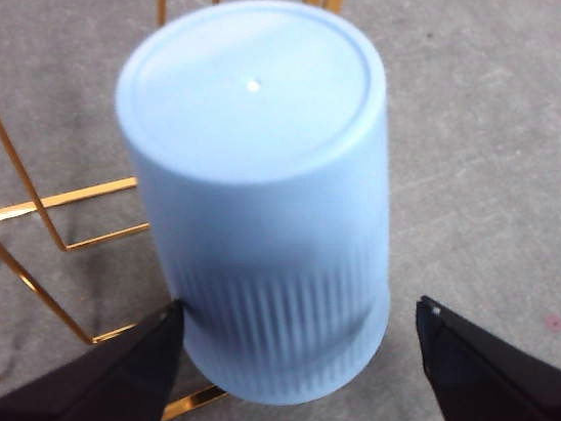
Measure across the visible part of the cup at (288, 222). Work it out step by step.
Real span ≈ 11.3 cm
Endpoints: (224, 3), (337, 389)
Span in pixels = √((337 - 224)² + (389 - 3)²) = 402 px
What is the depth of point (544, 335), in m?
0.244
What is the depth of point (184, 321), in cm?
13.2
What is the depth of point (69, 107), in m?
0.290
